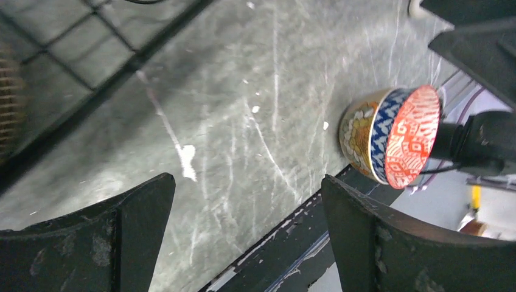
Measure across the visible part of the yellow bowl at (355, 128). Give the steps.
Physical size ≈ 8.8 cm
Edge pixels: (357, 169), (369, 95)
Size in pixels = sqrt((369 - 357)^2 + (169 - 95)^2) = 75 px
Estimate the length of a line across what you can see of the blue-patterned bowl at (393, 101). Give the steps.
Physical size ≈ 9.6 cm
Edge pixels: (374, 175), (398, 89)
Size in pixels = sqrt((398 - 374)^2 + (175 - 89)^2) = 89 px
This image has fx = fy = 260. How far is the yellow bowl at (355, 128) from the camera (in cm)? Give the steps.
Distance from the camera = focal length * physical size / size in pixels = 260 * 8.8 / 75 = 30.5 cm
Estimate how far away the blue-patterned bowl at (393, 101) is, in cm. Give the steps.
Distance from the camera = focal length * physical size / size in pixels = 260 * 9.6 / 89 = 28.0 cm
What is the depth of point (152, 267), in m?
0.119
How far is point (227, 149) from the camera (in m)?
0.249
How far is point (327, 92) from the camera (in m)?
0.315
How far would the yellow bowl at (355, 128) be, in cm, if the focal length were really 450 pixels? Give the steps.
Distance from the camera = focal length * physical size / size in pixels = 450 * 8.8 / 75 = 52.8 cm
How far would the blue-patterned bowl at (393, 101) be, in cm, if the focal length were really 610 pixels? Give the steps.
Distance from the camera = focal length * physical size / size in pixels = 610 * 9.6 / 89 = 65.8 cm
